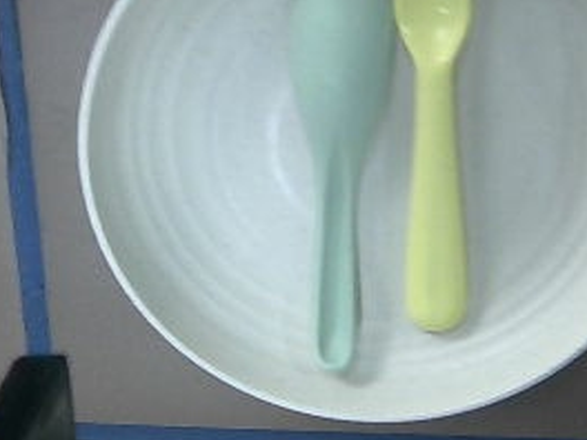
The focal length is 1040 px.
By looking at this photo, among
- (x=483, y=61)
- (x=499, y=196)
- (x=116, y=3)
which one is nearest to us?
(x=116, y=3)

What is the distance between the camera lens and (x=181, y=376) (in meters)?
0.413

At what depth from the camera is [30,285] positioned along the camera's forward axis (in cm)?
39.5

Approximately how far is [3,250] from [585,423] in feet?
0.766

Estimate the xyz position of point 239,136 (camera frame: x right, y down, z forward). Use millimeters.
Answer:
(-19, -29, 362)

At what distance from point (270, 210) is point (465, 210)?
7.1 cm

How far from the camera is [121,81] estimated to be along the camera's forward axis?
0.337 meters

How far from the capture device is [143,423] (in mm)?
422

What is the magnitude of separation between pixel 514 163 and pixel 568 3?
0.198 ft

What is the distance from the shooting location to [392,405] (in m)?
0.385

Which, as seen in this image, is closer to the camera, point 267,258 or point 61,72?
point 61,72

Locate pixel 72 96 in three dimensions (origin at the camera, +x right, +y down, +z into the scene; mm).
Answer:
(-77, -43, 362)

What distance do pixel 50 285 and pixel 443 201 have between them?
0.151 metres

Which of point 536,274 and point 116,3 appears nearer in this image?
point 116,3

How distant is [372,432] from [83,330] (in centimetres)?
12.0

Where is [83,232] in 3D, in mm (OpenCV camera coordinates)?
(-77, 4, 386)

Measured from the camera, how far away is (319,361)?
0.381 m

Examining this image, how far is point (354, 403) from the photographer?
38.6 centimetres

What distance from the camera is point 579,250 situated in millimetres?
371

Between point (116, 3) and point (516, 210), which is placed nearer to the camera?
point (116, 3)

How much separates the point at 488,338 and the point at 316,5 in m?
0.140

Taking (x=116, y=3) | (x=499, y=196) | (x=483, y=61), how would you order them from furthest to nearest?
(x=499, y=196) → (x=483, y=61) → (x=116, y=3)

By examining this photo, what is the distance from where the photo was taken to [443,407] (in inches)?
15.06
